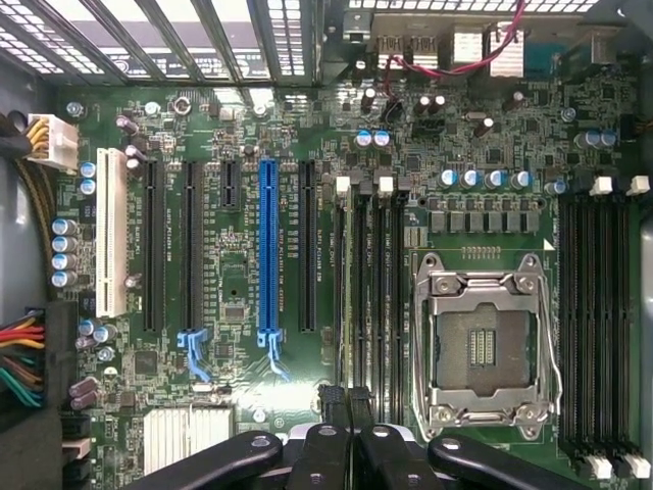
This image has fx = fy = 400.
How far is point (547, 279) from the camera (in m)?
0.222
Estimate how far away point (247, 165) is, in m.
0.218
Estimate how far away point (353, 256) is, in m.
0.217
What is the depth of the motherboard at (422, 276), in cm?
21.7
